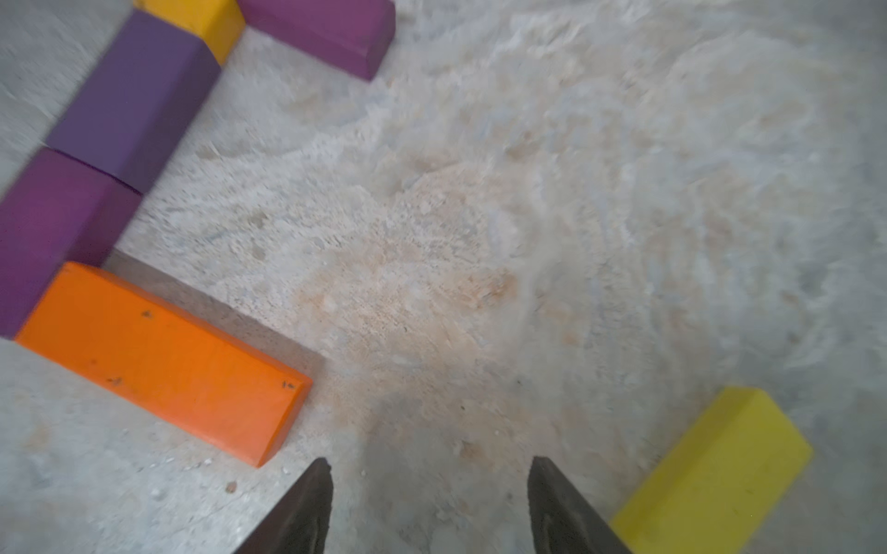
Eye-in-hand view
Does the end effector need a leftward or rightward shift to align with the loose yellow block at pixel (714, 470)?
right
In this wrist-cam shot, is the orange block at pixel (163, 359) on the left or the right side of the fingers?
left
depth of the orange block at pixel (163, 359)
No need to be exact. Spell it out.
four inches
